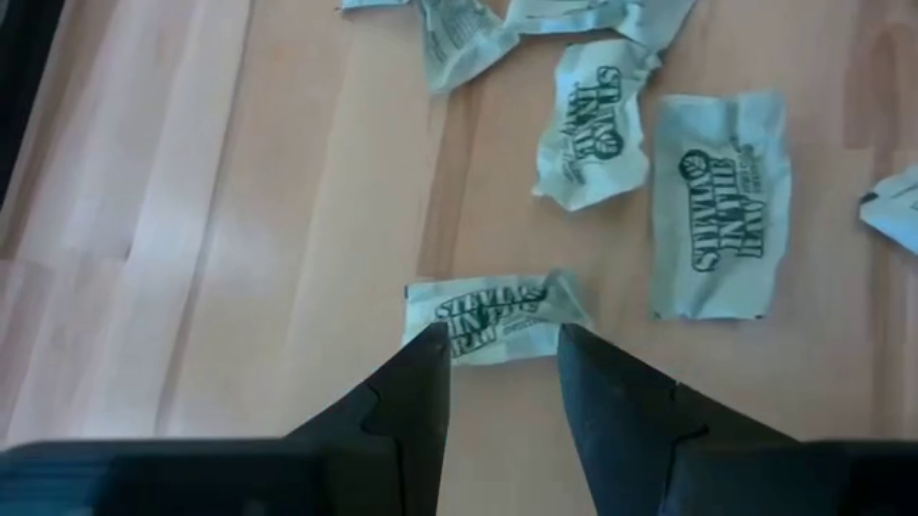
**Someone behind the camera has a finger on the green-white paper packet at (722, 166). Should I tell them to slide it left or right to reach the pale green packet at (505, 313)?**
Left

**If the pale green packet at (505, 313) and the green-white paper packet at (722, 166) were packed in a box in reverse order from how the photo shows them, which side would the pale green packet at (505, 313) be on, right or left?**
Right

